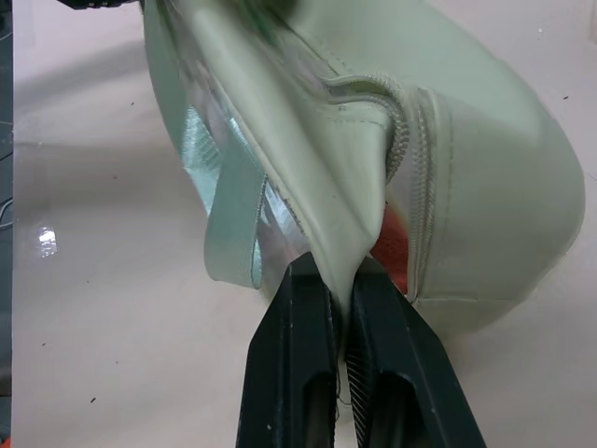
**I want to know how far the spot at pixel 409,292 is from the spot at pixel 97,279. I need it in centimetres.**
21.3 centimetres.

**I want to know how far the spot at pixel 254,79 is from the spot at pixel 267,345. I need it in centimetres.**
6.3 centimetres.

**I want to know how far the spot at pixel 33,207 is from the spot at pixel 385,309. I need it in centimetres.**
30.7 centimetres.

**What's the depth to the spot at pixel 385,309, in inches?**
2.6 inches.

